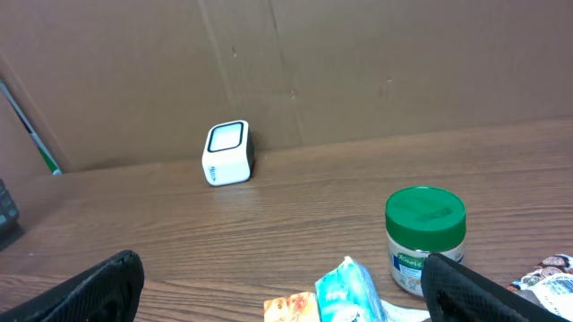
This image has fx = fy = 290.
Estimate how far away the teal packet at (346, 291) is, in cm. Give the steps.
Actual size ≈ 5.0 cm
Edges: (317, 297), (374, 287)
Size in the image = √((374 − 317)² + (297 − 287)²) = 58 px
Depth = focal length × actual size ÷ size in the image = 290 × 5.0 ÷ 58 = 25.0 cm
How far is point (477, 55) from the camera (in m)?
0.48
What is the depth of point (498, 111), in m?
0.51
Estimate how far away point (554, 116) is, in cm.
49.2
